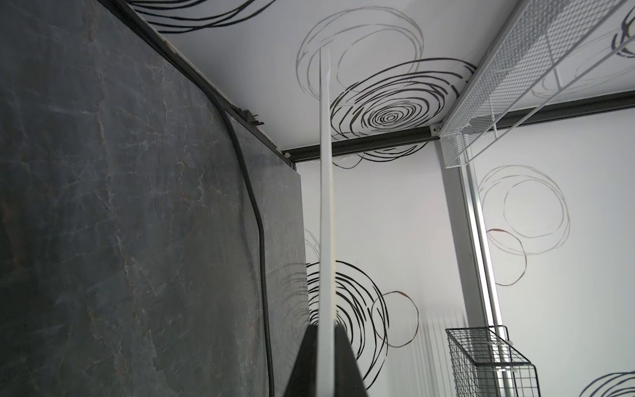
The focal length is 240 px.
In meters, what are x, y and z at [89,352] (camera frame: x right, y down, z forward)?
(-0.129, 0.082, 0.143)

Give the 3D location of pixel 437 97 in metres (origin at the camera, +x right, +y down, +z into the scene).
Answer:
(0.242, -0.189, 0.474)

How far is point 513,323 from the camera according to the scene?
52.8cm

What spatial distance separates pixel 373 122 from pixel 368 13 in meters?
0.28

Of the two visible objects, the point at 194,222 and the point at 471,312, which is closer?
the point at 194,222

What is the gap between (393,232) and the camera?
24.61 inches

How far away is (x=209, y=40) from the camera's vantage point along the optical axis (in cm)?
29.3

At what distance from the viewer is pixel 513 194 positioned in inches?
22.16

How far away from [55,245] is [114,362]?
7.6 cm

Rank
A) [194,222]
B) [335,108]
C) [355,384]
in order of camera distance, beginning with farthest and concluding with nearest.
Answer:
[335,108]
[194,222]
[355,384]

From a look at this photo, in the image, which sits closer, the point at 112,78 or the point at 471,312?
the point at 112,78

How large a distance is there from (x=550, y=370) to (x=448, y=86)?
0.60 meters

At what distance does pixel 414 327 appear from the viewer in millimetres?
587

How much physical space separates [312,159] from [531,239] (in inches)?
22.08

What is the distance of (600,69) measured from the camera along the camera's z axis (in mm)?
423

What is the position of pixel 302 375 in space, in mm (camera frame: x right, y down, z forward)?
(-4, 45, 68)

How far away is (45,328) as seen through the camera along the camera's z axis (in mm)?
126

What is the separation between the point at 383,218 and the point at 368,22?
442 millimetres

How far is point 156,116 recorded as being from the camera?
205 millimetres

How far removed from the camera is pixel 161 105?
8.33 inches

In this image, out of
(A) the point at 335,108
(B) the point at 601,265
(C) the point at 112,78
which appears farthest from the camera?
(B) the point at 601,265

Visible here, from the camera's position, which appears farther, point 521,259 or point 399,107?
point 521,259

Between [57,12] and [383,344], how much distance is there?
0.70 meters
